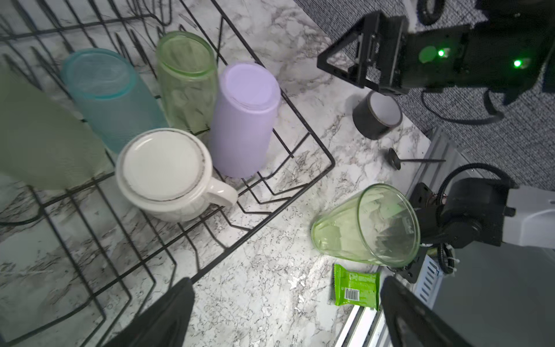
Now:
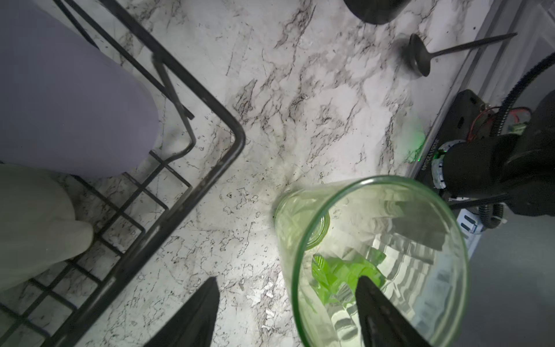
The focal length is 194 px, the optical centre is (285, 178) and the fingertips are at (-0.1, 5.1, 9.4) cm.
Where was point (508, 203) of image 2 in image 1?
[448, 240]
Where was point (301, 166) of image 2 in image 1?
[328, 202]
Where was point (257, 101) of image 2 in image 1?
[308, 161]
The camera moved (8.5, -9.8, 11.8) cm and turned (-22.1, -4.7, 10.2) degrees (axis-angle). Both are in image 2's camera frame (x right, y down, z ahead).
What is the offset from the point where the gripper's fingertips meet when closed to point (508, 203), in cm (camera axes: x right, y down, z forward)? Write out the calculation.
Same point in image 1: (448, 240)
Lens distortion: small, but non-square pixels can throw off triangulation
Depth by eye: about 17.7 cm
Right of the camera: about 20.4 cm
Down from the camera: about 2.1 cm
From the fingertips = (right, down, depth) - fingertips = (20.4, 2.1, 17.7) - (-0.1, 5.1, 9.4) = (20.5, -3.0, 8.3) cm
Between the fingers? no
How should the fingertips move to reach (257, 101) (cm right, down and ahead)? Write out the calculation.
Same point in image 1: (308, 161)
Lens distortion: small
With the camera's turn undone = (308, 161) rotated by (22.1, 4.7, -10.2) degrees = (317, 72)
Shift in x = 317 - 257 = 60 px
Pixels from centre = 317 - 285 = 32 px
Depth = (focal length * move right - pixels from centre * move ahead) / shift = (194 * 8.5 - 32 * 11.8) / 60 = (1649 - 377.6) / 60 = 1271.4 / 60 = 21.2 cm
Right of the camera: about -3.1 cm
Down from the camera: about -7.9 cm
From the fingertips = (right, down, depth) - fingertips = (-3.1, -7.9, 21.2) - (-0.1, 5.1, 9.4) = (-3.0, -13.0, 11.8) cm
Between the fingers? no
